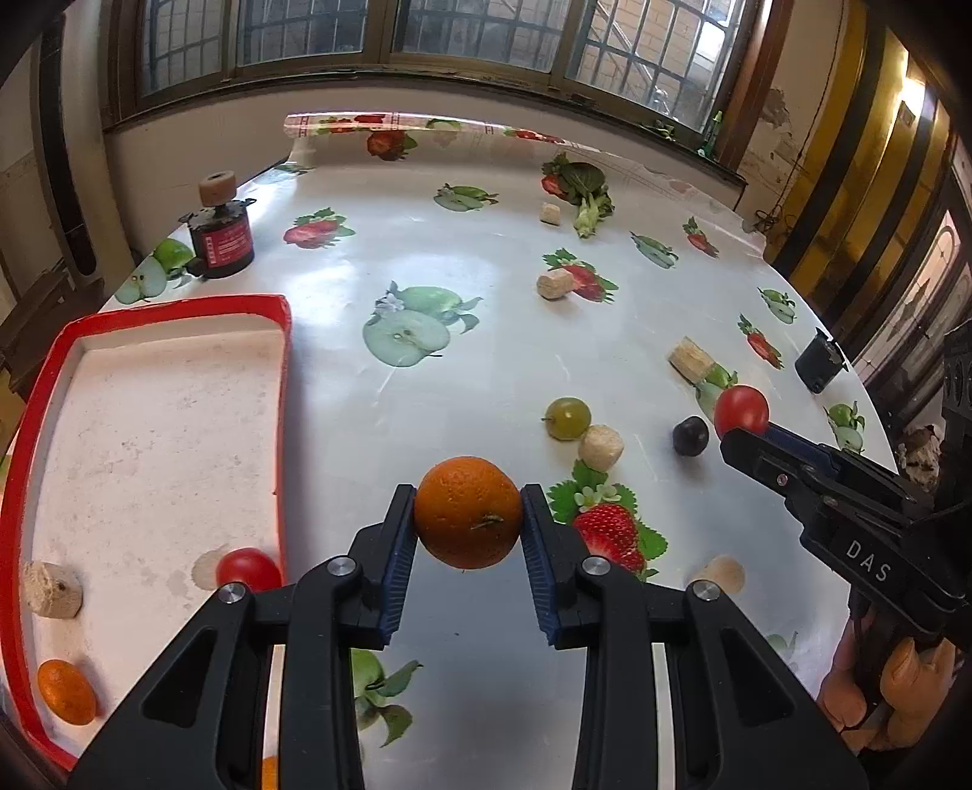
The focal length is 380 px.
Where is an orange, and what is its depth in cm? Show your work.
Position in the image: (467, 505)
Opposite edges: (414, 512), (522, 512)
Apparent size = 522 - 414 = 108 px
Physical size ≈ 3.2 cm
Distance = focal length · physical size / apparent size = 380 · 3.2 / 108 = 11.3 cm
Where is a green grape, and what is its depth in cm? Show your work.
Position in the image: (568, 415)
Opposite edges: (567, 397), (567, 440)
Apparent size = 440 - 397 = 43 px
Physical size ≈ 2.5 cm
Distance = focal length · physical size / apparent size = 380 · 2.5 / 43 = 22.1 cm
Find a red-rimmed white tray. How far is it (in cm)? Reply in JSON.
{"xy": [167, 434], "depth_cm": 16.9}
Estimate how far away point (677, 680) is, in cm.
5.4
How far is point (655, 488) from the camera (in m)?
0.21
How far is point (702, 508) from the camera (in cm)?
20.8
